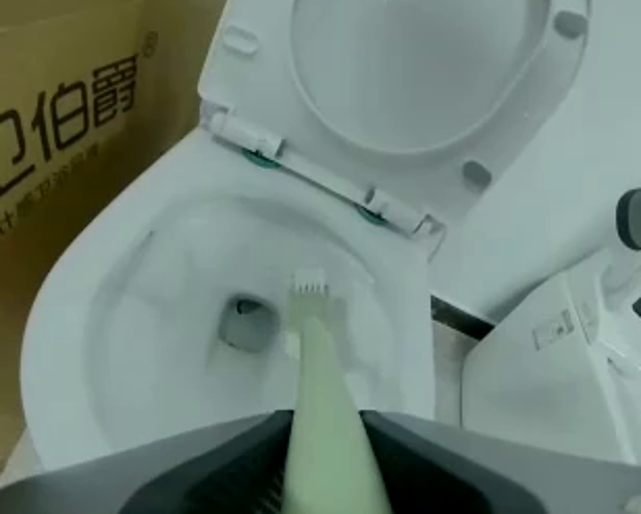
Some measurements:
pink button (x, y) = Not in the image.
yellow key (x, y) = No yellow key visible.
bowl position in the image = [130, 325]
